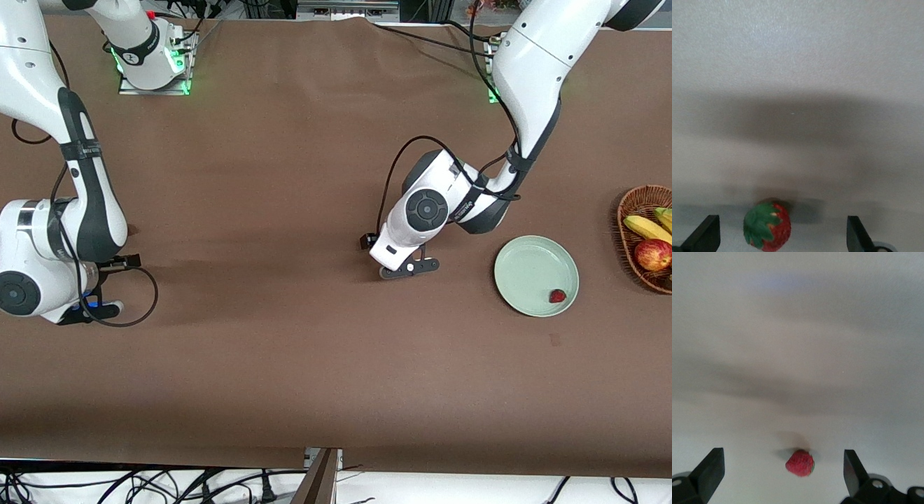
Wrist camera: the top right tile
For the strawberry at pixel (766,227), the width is 32 millimetres.
